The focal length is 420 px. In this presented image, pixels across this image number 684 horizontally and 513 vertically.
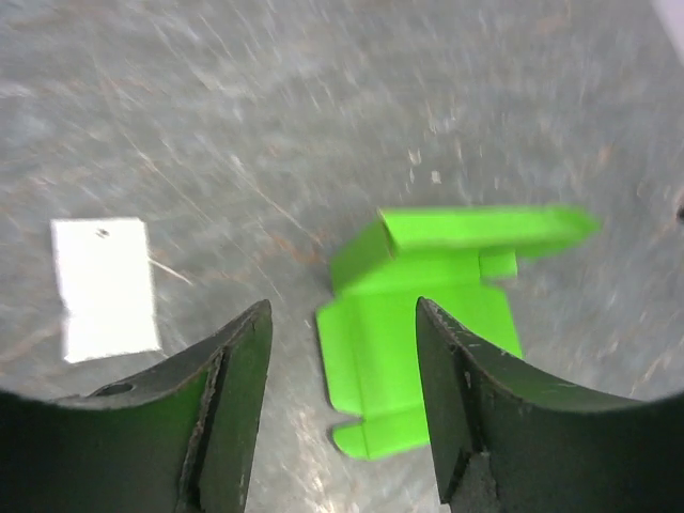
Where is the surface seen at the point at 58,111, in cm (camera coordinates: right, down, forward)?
(-17.7, -8.9, 25.3)

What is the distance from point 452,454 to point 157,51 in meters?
0.313

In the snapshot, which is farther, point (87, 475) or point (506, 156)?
point (506, 156)

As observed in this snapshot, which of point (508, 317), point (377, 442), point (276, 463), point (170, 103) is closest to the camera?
point (276, 463)

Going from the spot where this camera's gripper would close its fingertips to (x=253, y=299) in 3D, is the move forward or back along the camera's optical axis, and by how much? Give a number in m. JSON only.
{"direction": "forward", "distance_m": 0.111}

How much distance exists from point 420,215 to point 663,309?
1.073 feet

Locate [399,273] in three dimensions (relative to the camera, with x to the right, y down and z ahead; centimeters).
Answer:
(3.5, 1.1, 29.3)

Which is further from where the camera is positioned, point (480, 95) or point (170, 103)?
point (480, 95)

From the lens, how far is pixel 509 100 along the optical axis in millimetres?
413

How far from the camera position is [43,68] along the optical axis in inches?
10.15

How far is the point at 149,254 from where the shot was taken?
0.246 metres

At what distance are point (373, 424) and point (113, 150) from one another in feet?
0.771

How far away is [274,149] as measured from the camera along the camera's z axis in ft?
0.982

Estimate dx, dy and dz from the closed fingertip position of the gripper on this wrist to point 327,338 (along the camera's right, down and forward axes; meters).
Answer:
(-0.011, 0.032, 0.119)

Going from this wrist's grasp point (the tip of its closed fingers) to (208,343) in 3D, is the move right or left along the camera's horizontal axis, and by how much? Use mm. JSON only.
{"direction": "left", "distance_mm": 33}

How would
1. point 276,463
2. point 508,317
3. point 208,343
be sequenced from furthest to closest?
1. point 508,317
2. point 276,463
3. point 208,343

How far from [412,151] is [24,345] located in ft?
0.945

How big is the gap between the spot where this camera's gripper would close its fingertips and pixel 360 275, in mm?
100

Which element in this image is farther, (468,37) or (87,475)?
(468,37)

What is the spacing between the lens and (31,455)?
0.141ft

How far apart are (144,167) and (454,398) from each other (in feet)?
0.794

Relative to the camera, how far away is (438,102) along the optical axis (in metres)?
0.376

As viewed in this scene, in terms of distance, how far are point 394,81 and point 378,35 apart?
0.050 metres

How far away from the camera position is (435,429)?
11.7 centimetres

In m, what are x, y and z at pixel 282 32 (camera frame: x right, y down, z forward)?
(-0.053, -0.182, 0.336)

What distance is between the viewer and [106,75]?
0.271 meters

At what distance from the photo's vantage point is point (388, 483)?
0.254 m
